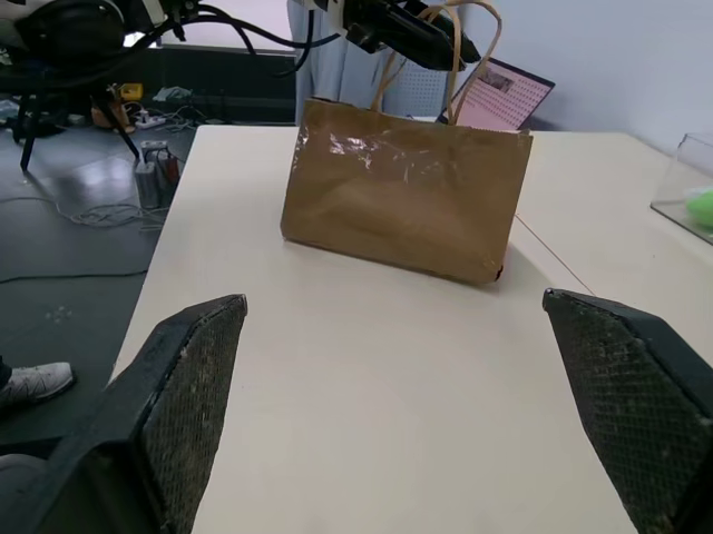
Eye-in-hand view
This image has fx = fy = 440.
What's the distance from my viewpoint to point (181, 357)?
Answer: 6.9 cm
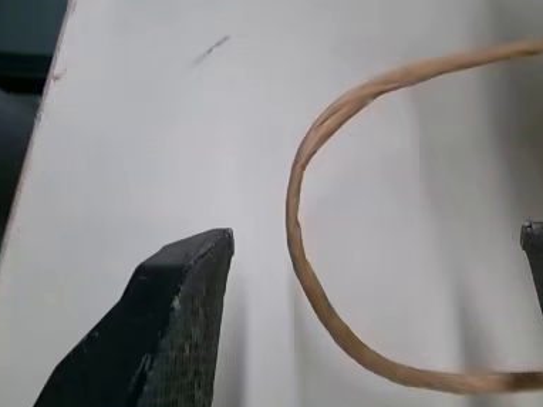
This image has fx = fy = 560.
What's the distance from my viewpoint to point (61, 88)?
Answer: 17.0 cm
